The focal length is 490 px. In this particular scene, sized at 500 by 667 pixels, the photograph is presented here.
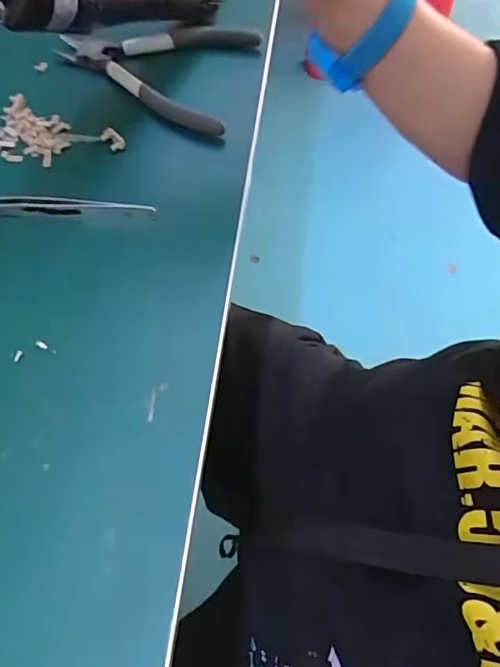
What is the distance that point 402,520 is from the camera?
333 millimetres

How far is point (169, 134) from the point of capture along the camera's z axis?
13.80 inches

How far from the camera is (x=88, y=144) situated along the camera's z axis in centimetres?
34.2

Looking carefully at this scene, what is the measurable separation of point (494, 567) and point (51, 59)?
18.03 inches

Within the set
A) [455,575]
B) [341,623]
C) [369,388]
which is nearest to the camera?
[455,575]

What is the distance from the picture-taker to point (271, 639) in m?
0.364

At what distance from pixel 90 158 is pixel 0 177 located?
0.191 feet

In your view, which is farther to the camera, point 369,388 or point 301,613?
point 369,388

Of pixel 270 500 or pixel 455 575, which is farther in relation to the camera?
pixel 270 500

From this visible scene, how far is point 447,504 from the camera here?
33.2cm

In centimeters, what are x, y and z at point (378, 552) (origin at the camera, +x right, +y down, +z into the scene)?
(8.6, 14.8, 32.8)

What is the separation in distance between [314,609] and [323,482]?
0.089 metres

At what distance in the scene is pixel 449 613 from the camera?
0.295 m

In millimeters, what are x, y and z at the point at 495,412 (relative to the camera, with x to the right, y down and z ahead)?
(171, 57, 347)

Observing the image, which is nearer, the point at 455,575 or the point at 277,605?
the point at 455,575

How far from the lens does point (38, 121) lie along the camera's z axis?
34.3 centimetres

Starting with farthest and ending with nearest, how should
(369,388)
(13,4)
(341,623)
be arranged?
1. (369,388)
2. (341,623)
3. (13,4)

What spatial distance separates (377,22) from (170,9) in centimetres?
16.4

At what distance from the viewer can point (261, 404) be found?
439mm

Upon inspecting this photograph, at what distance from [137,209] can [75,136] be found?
8.3 centimetres

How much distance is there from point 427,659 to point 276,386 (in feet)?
0.772

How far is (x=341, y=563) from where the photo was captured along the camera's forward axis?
1.099ft

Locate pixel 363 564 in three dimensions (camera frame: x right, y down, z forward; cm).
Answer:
(7.6, 15.7, 32.9)
